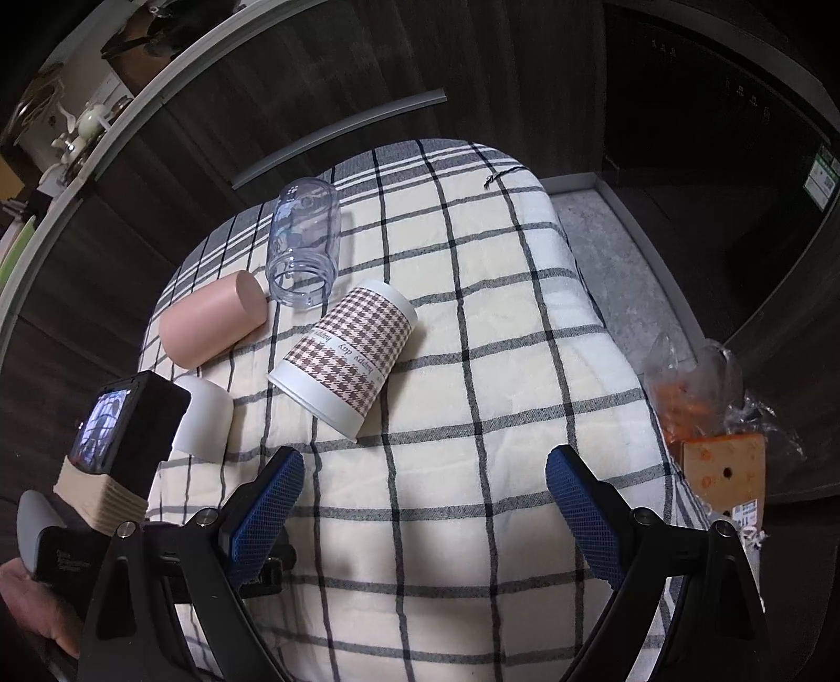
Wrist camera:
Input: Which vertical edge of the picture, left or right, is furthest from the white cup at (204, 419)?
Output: right
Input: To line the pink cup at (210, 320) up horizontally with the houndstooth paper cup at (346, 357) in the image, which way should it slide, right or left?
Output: right
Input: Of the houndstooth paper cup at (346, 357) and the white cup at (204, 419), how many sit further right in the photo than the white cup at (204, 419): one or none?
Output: one
